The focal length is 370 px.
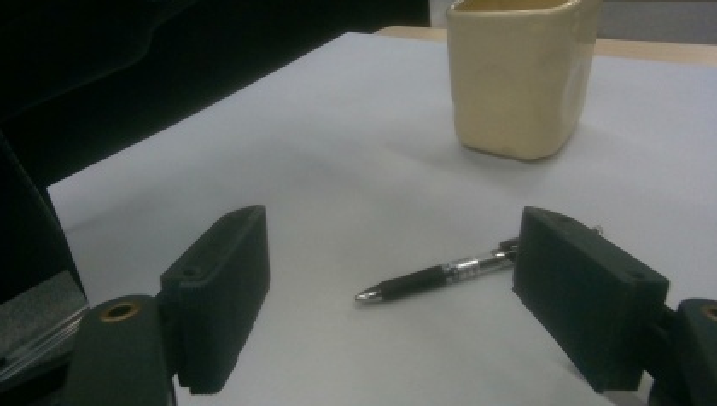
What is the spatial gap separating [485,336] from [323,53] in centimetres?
50.1

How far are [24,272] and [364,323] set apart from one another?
4.687 feet

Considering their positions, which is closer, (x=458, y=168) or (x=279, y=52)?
(x=458, y=168)

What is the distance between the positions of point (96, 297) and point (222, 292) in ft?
0.901

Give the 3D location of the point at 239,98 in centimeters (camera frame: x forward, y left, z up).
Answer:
(51.6, 16.6, 14.6)

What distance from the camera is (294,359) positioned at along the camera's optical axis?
206 millimetres

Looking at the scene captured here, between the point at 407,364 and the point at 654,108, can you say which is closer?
the point at 407,364

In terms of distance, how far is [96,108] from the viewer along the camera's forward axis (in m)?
0.805

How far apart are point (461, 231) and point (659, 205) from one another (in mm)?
121

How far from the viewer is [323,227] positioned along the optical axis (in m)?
0.282

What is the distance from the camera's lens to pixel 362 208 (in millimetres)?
288

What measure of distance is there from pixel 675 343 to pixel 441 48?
49.3 centimetres

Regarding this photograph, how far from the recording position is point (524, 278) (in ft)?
0.316

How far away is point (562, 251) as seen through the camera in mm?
82

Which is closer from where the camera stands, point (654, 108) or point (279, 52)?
point (654, 108)

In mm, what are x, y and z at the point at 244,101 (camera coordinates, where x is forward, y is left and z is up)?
(503, 154, 138)

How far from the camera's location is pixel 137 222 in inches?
13.38

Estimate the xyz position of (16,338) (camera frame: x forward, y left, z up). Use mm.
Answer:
(1110, 1036, -411)

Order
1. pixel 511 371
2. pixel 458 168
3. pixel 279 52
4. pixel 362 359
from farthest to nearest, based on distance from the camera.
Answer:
pixel 279 52 → pixel 458 168 → pixel 362 359 → pixel 511 371

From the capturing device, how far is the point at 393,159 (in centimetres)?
32.9

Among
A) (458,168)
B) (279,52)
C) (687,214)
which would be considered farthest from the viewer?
(279,52)

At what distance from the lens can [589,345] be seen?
0.074 metres

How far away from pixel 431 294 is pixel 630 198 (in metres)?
0.146
